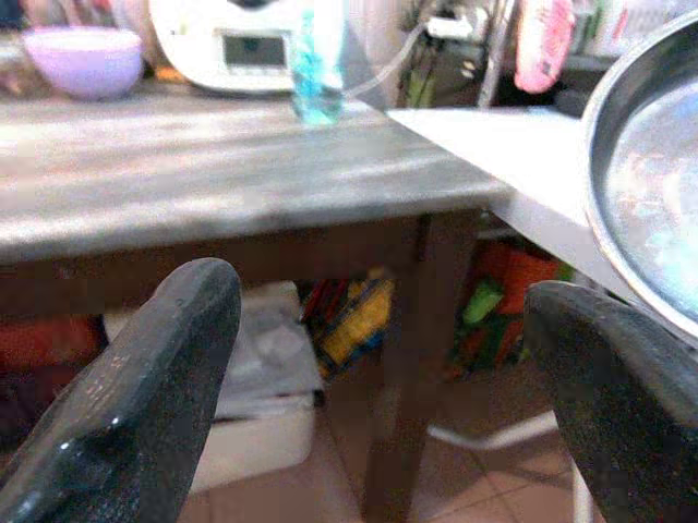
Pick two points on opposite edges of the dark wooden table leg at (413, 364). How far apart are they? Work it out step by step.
Real size: about 7.9 cm
Opposite edges: (382, 358), (441, 370)
Size in pixels = sqrt((441 - 382)^2 + (370 - 358)^2) = 60 px
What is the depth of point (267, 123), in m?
0.554
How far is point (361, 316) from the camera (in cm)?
88.5
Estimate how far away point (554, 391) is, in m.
0.090
